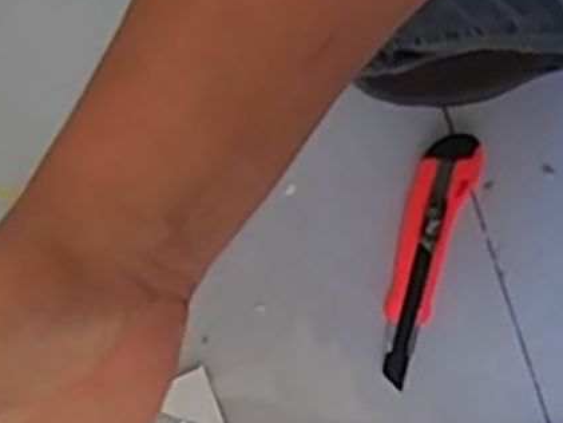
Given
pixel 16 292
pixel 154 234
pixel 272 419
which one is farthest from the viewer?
pixel 272 419

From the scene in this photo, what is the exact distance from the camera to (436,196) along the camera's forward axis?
29.34 inches

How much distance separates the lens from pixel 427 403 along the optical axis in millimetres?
730

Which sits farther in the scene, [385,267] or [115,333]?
[385,267]

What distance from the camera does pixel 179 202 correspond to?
29.7 centimetres

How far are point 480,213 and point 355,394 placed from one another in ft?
0.512

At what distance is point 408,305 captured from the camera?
734mm

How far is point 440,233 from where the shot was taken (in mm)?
740

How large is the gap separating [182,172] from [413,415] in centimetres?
47.3

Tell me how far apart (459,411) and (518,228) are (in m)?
0.136

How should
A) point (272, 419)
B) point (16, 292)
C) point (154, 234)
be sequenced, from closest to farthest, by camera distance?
1. point (16, 292)
2. point (154, 234)
3. point (272, 419)

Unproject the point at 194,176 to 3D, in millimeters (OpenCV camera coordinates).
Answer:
(-25, -10, 298)

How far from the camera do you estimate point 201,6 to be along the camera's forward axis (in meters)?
0.294

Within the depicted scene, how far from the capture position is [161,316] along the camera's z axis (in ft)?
1.000

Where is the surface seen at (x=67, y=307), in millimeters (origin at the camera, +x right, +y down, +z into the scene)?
(-57, 25, 276)

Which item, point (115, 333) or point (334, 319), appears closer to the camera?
point (115, 333)

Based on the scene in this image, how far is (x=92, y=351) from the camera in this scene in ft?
0.941

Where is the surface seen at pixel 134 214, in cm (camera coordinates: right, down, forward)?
(-4.1, 0.1, 28.9)

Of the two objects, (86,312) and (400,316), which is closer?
(86,312)

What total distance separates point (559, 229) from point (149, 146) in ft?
1.732

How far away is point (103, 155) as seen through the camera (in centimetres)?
28.9

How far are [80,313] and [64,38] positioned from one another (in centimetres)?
50.5

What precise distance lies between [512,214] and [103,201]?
523 millimetres
